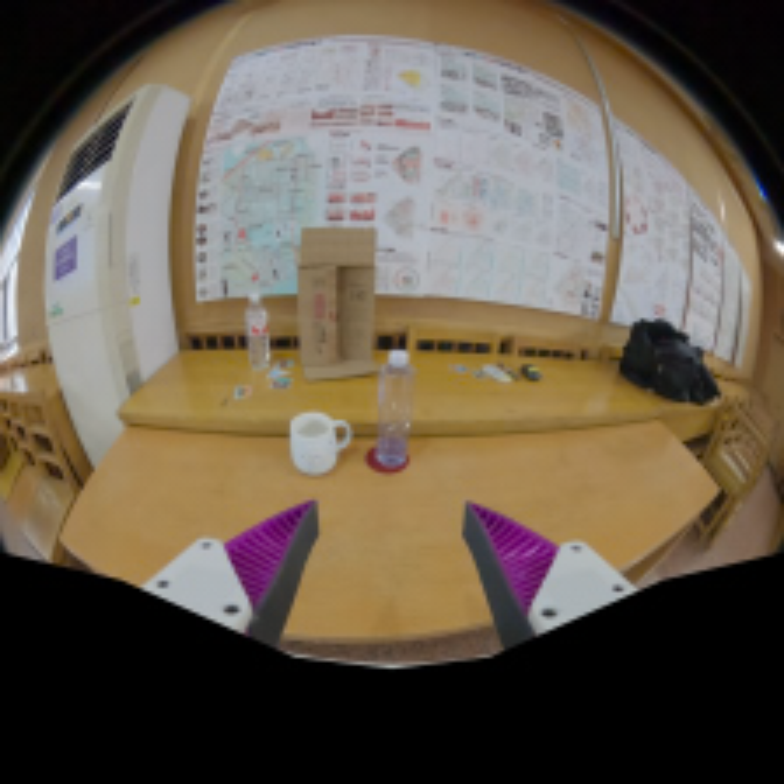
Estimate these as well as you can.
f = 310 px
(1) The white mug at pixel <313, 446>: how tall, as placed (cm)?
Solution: 9.9
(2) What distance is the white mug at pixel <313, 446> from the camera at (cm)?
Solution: 52.3
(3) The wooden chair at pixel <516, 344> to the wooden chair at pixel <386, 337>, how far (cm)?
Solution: 51.2
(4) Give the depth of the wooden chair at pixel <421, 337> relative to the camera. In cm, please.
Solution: 109.0
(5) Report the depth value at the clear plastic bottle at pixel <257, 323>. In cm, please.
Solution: 79.6
